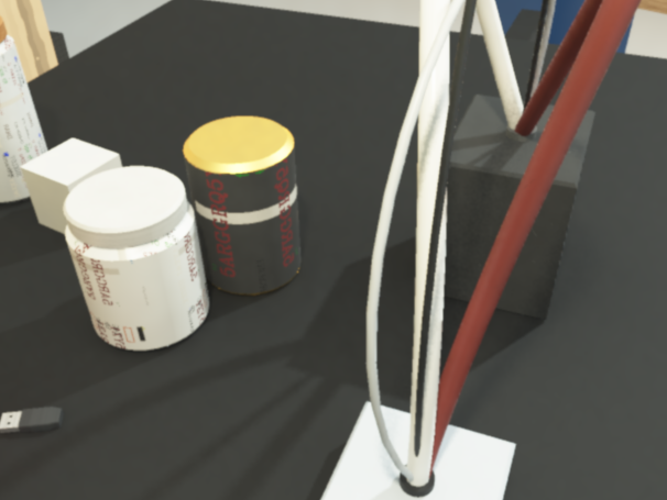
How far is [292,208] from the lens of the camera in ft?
1.637

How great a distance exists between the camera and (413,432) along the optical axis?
0.331 metres

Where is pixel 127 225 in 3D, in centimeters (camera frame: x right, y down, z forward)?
(-12.1, -1.4, 41.9)

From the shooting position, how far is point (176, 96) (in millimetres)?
793

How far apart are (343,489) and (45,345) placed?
24.4 cm

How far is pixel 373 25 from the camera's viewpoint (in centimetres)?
95.0

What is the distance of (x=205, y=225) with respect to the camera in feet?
1.614

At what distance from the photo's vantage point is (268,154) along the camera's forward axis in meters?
0.465

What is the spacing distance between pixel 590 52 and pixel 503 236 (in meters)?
0.078

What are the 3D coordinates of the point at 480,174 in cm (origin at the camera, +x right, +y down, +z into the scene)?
(9.1, -4.7, 44.7)

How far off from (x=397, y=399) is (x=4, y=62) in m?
0.402

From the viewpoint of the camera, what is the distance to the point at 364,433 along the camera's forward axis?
0.387m

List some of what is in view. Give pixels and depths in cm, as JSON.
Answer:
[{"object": "jar", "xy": [137, 256], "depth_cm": 42.7}, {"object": "plug", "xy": [31, 420], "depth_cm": 42.3}, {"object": "can", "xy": [244, 203], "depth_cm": 47.0}]

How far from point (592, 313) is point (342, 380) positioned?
185mm

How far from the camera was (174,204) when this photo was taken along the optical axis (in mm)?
436
